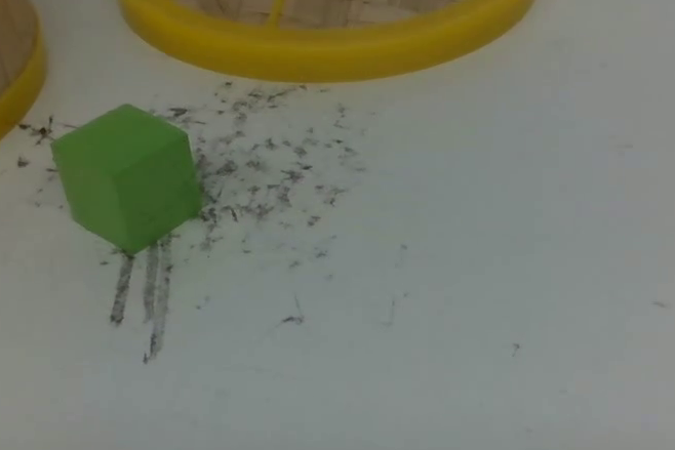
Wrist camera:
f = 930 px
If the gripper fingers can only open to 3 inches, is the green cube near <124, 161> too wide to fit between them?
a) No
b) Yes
a

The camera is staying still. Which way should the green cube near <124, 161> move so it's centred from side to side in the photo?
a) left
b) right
b

